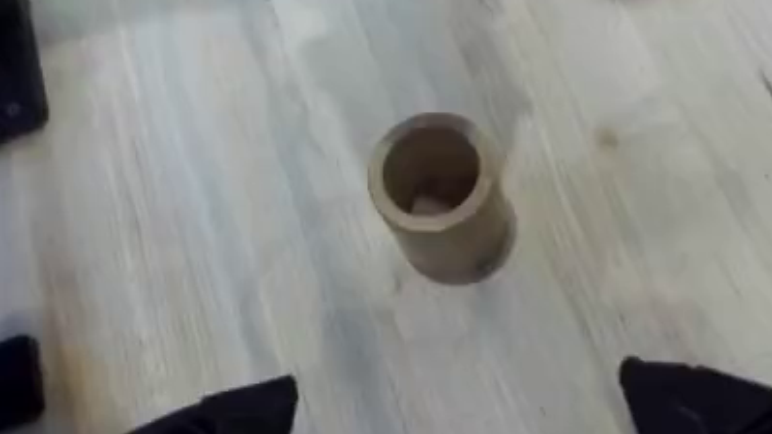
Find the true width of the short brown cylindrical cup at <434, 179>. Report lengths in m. 0.053 m
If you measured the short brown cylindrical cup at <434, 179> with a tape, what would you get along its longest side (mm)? 83 mm
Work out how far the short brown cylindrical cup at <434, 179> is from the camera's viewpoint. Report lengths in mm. 355 mm
